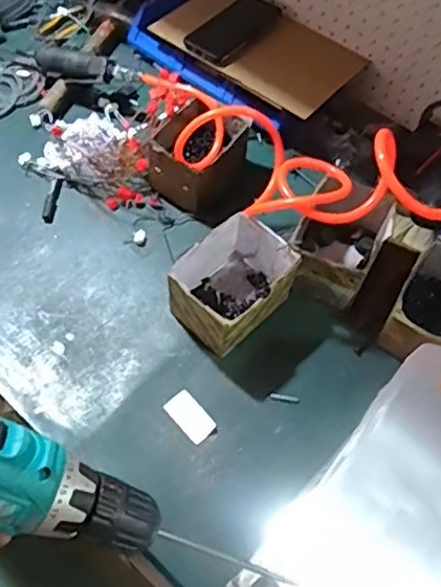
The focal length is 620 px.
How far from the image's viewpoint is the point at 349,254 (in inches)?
35.90

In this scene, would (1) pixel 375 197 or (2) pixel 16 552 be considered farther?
(2) pixel 16 552

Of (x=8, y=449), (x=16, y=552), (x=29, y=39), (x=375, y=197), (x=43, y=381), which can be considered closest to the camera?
(x=8, y=449)

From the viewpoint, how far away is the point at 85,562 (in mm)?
1397

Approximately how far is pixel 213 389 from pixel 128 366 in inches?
4.52

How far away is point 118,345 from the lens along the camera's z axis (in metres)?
0.821

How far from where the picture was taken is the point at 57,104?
1.028 meters

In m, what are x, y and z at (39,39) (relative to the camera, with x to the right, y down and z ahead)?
(-0.337, -0.474, 1.133)

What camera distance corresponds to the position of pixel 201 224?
3.012 feet

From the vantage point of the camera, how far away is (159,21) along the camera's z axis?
103.4 cm

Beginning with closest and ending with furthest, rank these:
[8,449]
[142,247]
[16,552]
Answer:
[8,449] → [142,247] → [16,552]

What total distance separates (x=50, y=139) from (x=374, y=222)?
1.691 feet

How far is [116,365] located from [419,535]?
428mm

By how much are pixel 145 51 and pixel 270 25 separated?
0.234m

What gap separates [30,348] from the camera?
811 mm

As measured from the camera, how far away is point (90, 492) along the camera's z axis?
35.7 cm

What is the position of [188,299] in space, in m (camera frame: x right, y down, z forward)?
(-0.040, 0.008, 0.758)

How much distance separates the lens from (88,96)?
3.417 ft

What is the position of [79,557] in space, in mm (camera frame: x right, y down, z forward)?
(-319, 594, 1397)

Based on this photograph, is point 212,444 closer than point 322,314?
Yes

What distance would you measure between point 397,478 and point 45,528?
31.7 centimetres

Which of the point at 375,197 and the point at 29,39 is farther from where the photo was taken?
the point at 29,39

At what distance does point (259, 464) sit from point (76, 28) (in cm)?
85.1
